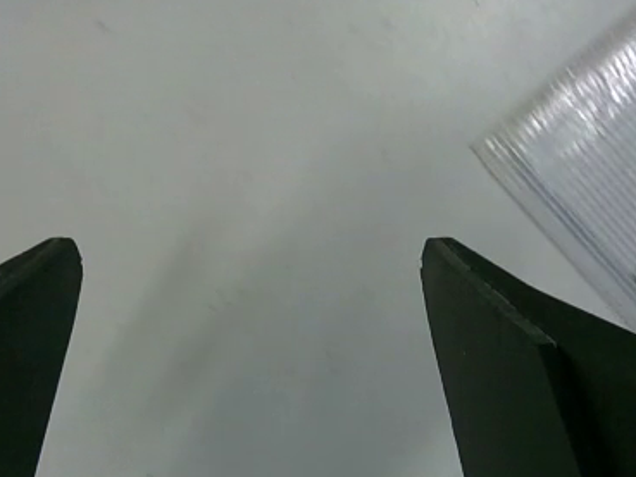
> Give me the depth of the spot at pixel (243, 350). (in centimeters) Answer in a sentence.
The estimated depth of the spot at pixel (243, 350) from the camera is 29.4 cm.
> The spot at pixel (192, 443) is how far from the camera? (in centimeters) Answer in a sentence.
From where the picture was taken, the spot at pixel (192, 443) is about 30.6 cm away.
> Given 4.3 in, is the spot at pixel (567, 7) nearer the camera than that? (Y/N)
N
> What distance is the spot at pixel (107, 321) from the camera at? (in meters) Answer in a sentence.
The camera sees the spot at pixel (107, 321) at a depth of 0.301 m.
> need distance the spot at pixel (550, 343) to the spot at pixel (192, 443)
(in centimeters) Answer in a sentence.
The segment joining the spot at pixel (550, 343) and the spot at pixel (192, 443) has a length of 24.6 cm.
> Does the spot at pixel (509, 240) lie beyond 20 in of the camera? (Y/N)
N
